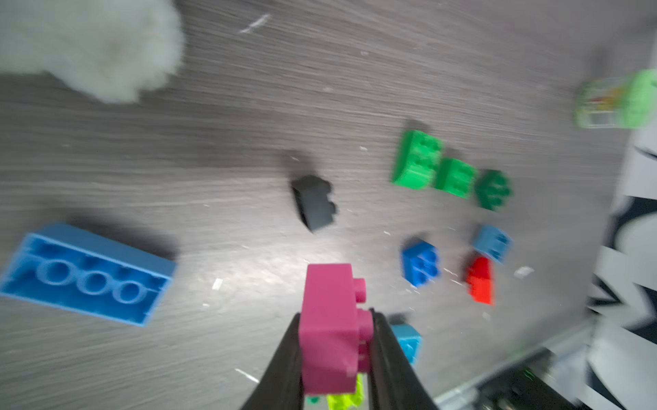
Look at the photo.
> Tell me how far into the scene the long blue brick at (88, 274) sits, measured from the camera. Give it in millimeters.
About 124 mm from the camera.
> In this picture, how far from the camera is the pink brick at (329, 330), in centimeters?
Around 7.0 cm.
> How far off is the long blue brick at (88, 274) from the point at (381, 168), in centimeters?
Around 20.9 cm, point to point.
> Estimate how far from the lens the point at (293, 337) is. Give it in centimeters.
Close to 7.9 cm.
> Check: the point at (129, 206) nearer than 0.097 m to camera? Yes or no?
No.
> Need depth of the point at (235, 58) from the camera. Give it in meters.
Estimated at 0.152 m.
